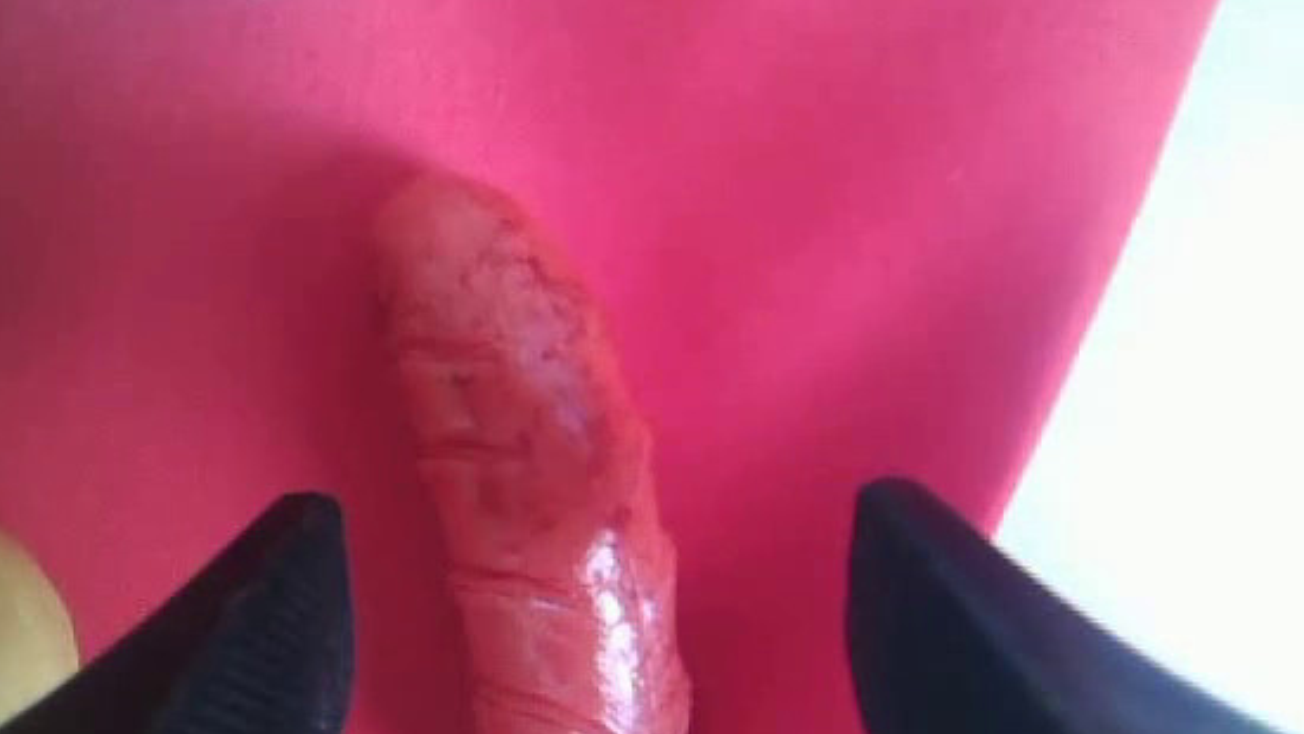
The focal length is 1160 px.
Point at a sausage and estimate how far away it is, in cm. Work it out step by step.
Location: (531, 434)
Endpoints: (445, 537), (654, 495)
Size in pixels = √((654 - 445)² + (537 - 495)²) = 213 px
True size ≈ 2.6 cm
Depth = focal length · true size / size in pixels = 1160 · 2.6 / 213 = 14.2 cm
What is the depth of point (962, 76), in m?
0.144
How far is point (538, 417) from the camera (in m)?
0.135
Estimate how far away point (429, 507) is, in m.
0.157
